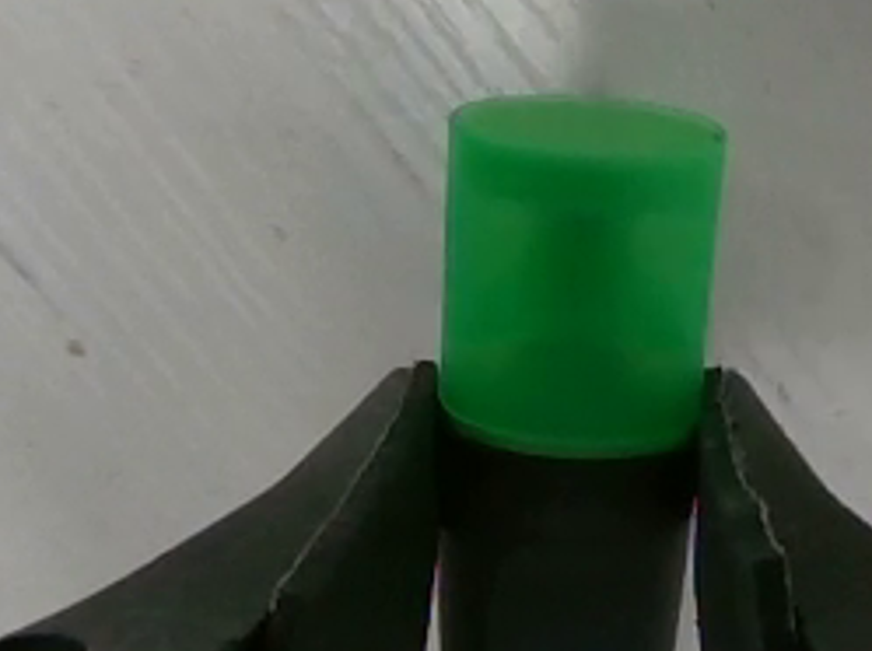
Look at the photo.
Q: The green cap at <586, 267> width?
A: 2.5 centimetres
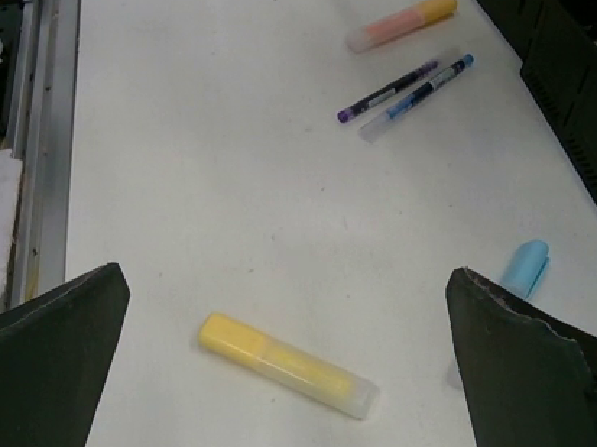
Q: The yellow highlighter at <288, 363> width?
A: 2.5 centimetres
